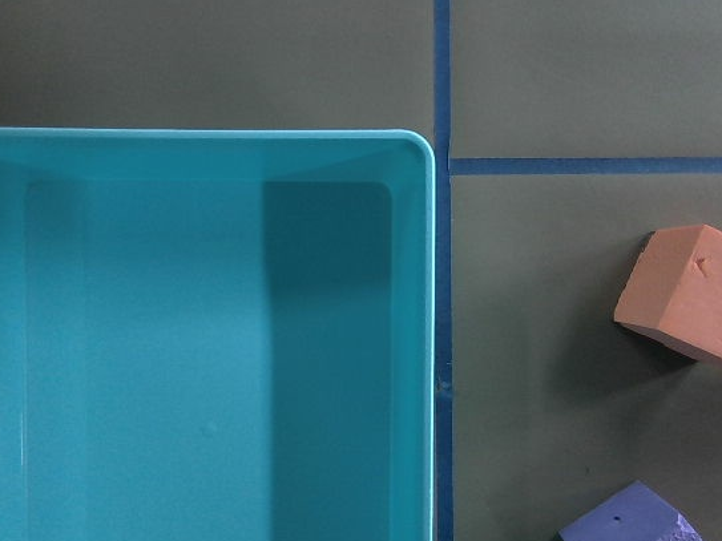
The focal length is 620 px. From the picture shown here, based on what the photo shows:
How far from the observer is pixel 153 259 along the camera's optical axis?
1.222ft

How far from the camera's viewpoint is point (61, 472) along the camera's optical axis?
0.37 m

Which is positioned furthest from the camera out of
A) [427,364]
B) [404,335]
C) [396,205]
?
[396,205]

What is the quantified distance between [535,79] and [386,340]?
18.4 centimetres

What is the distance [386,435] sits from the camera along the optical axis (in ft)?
1.25

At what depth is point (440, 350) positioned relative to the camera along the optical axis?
381 mm

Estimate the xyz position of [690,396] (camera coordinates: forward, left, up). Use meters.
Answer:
(0.385, -0.206, -0.079)

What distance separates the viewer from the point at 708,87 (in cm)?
38.1

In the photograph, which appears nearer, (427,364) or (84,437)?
(427,364)

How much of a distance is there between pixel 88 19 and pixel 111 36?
1.7 cm

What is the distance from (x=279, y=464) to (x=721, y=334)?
0.26 meters

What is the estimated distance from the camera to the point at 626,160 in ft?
1.25

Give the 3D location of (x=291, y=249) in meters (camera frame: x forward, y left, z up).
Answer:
(0.375, 0.042, 0.013)

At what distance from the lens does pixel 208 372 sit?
0.38m

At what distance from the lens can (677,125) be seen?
0.38 metres

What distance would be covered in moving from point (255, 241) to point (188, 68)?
0.11 m

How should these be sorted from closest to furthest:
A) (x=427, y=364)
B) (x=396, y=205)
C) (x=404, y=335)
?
(x=427, y=364) < (x=404, y=335) < (x=396, y=205)

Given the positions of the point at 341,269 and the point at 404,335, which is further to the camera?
the point at 341,269

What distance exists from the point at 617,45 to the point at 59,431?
1.355ft

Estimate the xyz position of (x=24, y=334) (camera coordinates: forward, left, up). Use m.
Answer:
(0.370, 0.201, -0.038)

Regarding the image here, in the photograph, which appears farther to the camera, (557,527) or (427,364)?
(557,527)

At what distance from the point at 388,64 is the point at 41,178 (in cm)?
21.9

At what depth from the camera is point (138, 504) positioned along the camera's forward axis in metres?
0.38
